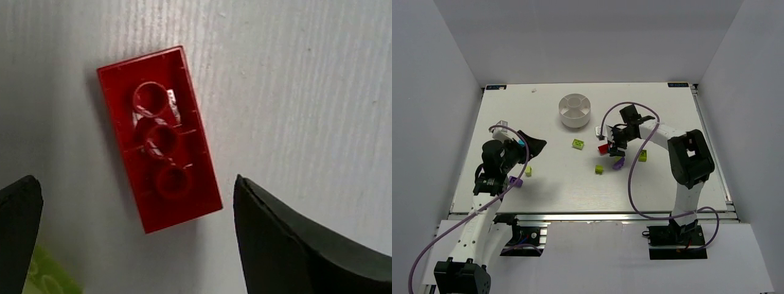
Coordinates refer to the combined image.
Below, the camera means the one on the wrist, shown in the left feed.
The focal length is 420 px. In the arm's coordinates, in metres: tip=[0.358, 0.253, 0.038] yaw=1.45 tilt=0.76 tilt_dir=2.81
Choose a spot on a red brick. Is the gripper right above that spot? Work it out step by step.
Red brick: at (159, 139)
Going straight down, the gripper lands at: (134, 182)
Gap right in the image ~ 0.010 m
Gap up in the image ~ 0.016 m
Image right, in the arm's axes = (cos(yaw), sin(yaw)) = (cos(1.45), sin(1.45)) = (0.121, 0.993)
Image up, in the arm's axes = (-sin(yaw), cos(yaw)) = (-0.993, 0.121)
Move = gap right * image right + gap up * image up = 0.010 * (0.121, 0.993) + 0.016 * (-0.993, 0.121) = (-0.015, 0.012) m
Goal = tip + move = (0.358, 0.253) + (-0.015, 0.012) = (0.343, 0.265) m
Length of the move = sqrt((-0.015)**2 + 0.012**2) = 0.019 m
Lined up (within 0.02 m)? 0.019 < 0.02, so yes
